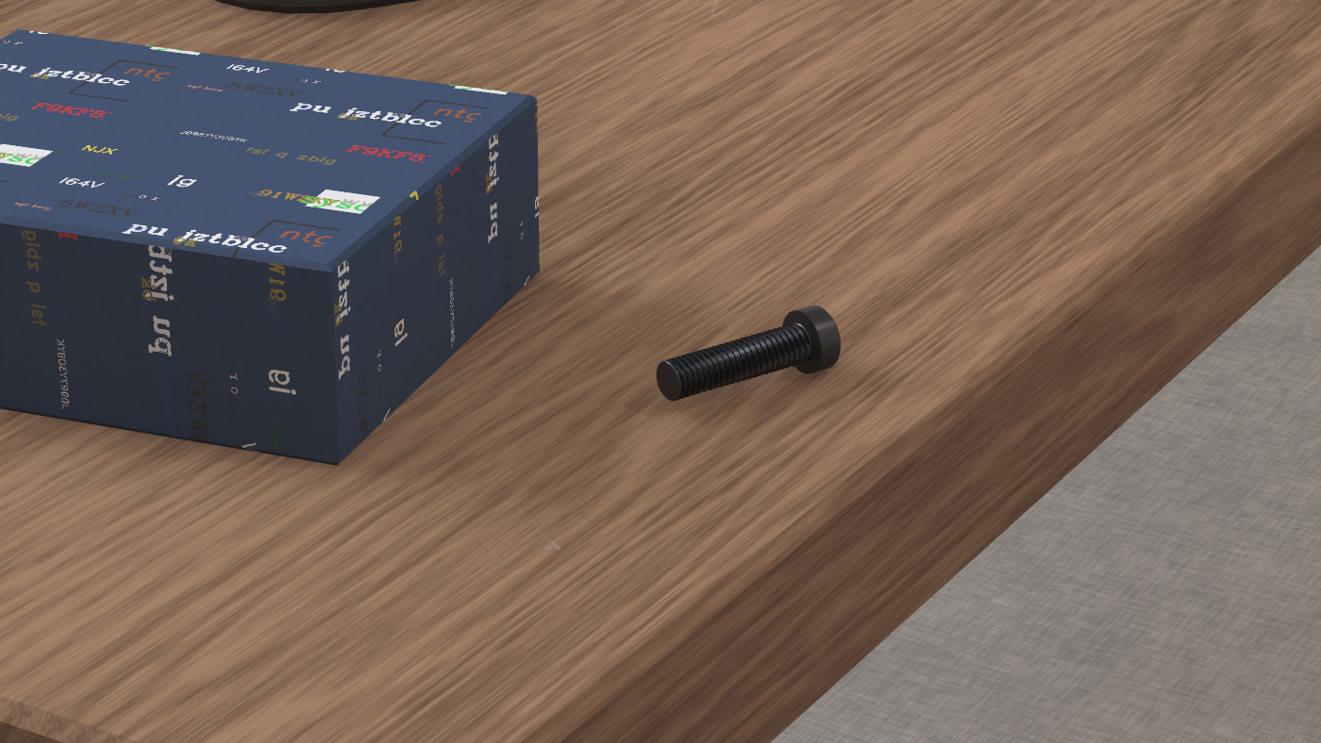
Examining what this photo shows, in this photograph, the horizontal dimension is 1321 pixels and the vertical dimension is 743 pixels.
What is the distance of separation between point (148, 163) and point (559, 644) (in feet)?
0.356

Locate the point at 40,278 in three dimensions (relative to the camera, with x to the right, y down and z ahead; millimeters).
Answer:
(-84, -13, 459)

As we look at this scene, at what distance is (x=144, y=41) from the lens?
0.614 metres

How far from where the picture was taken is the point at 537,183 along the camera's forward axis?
1.666 ft

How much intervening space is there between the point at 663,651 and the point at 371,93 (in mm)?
125

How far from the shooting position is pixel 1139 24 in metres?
0.624

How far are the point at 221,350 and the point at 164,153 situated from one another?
4.0 cm

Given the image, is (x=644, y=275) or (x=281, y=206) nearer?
(x=281, y=206)

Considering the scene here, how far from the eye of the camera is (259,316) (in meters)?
0.448

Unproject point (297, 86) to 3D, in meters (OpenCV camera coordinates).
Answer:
(-0.054, -0.043, 0.505)

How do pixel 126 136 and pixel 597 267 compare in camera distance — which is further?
pixel 597 267

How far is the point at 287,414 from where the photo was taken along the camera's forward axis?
1.486 ft

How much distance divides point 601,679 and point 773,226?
0.146m

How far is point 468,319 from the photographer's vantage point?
490mm

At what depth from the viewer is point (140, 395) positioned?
1.510 ft

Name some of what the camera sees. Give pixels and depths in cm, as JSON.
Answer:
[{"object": "box", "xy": [247, 239], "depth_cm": 45.0}]

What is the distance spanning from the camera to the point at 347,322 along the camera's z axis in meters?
0.449

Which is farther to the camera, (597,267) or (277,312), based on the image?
(597,267)
